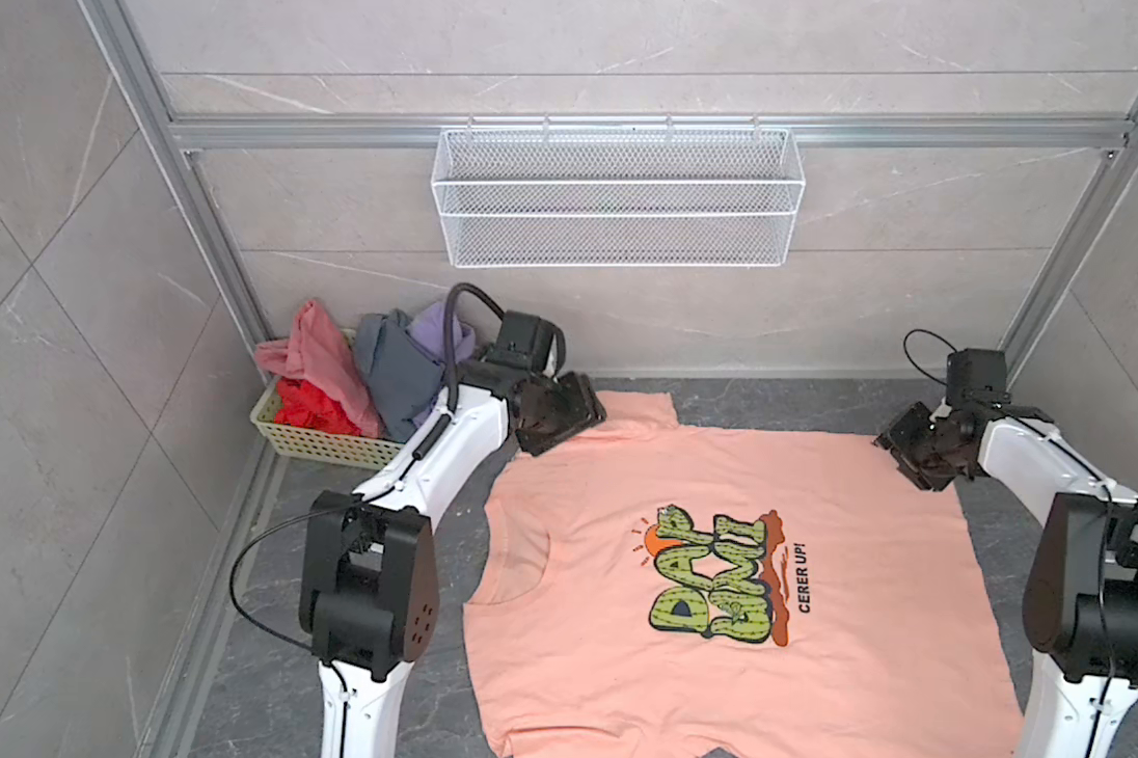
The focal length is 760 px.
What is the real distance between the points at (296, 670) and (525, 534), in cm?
32.8
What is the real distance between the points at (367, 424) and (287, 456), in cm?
17.2
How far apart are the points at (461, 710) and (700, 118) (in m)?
0.766
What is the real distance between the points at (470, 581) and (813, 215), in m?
0.680
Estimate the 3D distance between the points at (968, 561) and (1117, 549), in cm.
41.8
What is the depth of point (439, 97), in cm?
90.9
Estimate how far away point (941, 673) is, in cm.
91.1
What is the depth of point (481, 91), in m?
0.908
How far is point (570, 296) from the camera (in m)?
1.144
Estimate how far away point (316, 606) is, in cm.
58.9
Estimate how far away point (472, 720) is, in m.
0.877
